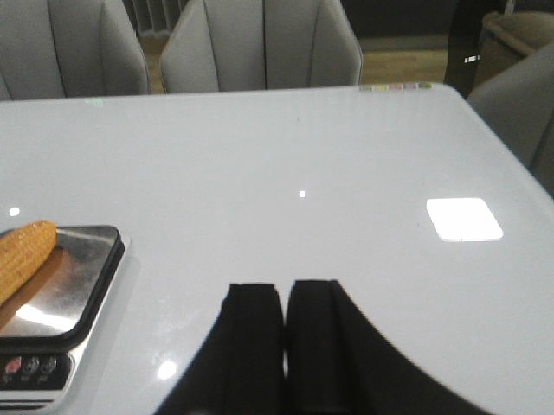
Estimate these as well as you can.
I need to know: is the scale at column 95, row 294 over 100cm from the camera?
No.
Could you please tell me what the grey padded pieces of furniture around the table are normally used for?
They are normally used for sitting on.
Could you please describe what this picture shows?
A glossy white table with grey chairs around it is seen from above a dark gripper, with an orange-brown item resting on a metal-topped device at the left edge.
